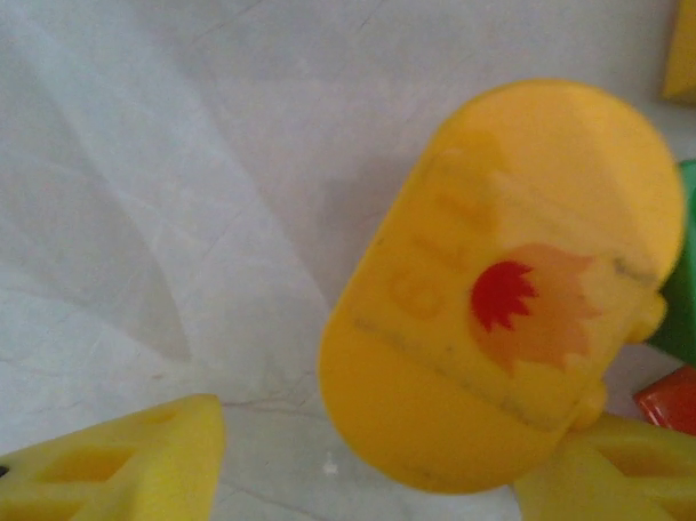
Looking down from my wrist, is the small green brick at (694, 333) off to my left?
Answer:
no
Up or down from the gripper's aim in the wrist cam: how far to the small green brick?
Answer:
1.3 inches up
